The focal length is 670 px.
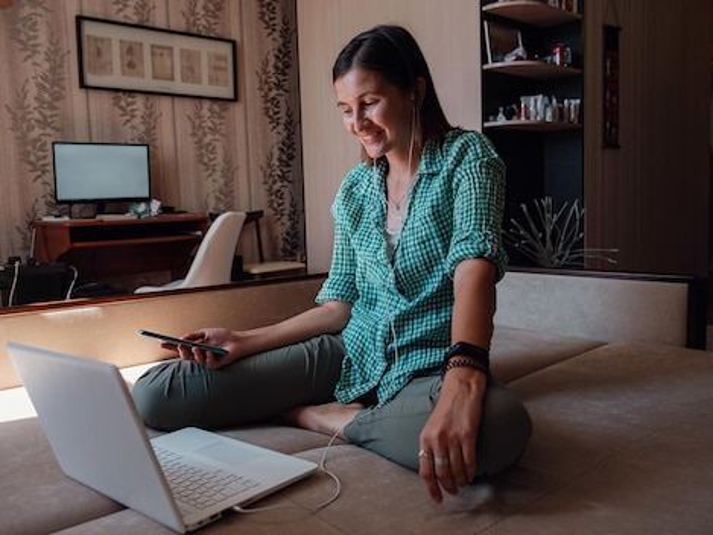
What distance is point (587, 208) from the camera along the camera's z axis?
12.3 ft

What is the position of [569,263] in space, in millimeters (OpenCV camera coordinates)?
(1143, -20, 3679)

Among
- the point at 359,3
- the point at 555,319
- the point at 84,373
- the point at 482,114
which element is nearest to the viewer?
the point at 84,373

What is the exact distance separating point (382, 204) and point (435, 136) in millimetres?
175

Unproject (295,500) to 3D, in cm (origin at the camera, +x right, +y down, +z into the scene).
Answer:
(-9, 33, 95)

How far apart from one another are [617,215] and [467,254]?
3.16 metres

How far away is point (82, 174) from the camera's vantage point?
3.88 meters

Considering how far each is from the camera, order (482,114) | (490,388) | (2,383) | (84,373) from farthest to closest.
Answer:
(482,114) > (2,383) > (490,388) > (84,373)

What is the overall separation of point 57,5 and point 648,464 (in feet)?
13.5

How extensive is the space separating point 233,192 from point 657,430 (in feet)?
13.3

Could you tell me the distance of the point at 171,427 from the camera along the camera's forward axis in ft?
4.19

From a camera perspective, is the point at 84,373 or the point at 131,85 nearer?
the point at 84,373

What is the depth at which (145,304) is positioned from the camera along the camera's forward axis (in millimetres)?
1811

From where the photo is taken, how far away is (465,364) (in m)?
1.01

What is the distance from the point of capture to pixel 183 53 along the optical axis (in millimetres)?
4547

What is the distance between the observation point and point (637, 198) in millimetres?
4157

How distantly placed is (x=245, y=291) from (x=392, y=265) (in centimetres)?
80

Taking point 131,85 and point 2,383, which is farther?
point 131,85

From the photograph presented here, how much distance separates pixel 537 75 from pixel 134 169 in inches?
95.3

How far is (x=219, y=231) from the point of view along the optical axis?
10.6 feet

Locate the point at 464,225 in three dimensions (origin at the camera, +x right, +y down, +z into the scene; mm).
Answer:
(188, -73, 1188)

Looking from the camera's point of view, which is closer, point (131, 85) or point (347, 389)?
point (347, 389)

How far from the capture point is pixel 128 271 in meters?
4.27
